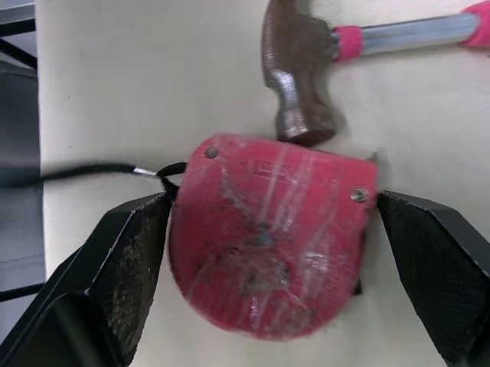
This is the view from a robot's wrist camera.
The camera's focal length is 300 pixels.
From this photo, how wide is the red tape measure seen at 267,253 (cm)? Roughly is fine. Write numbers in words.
six centimetres
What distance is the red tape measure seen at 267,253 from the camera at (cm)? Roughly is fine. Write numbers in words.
nine centimetres
